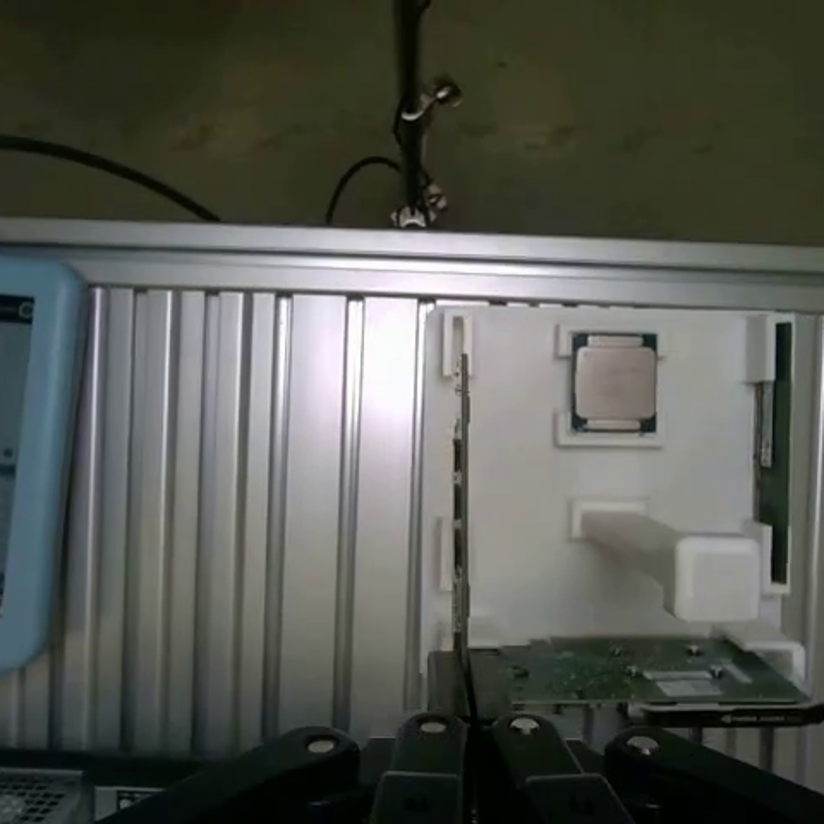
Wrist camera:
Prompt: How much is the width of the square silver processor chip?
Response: 43 mm

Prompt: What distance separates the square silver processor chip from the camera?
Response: 351 mm

